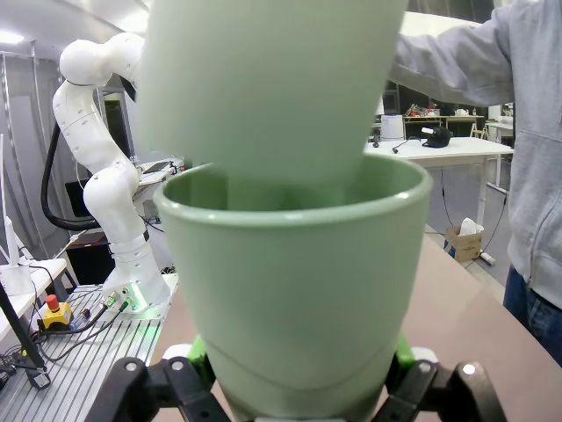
Q: checking depth order, the point at (73, 185) or the point at (108, 24) nearer the camera?
A: the point at (73, 185)
Q: Of the point at (339, 280) and the point at (335, 391), which one is farther from the camera?
A: the point at (335, 391)
Q: Not the pixel distance, the real one: how far is the point at (339, 280) from the point at (15, 183) in centimeters?
A: 402 centimeters
Q: 470 centimeters: is the point at (52, 29) farther than that from the camera?
A: no
Q: Find out if the point at (18, 196) is farther than 700 centimeters from the camera
A: no
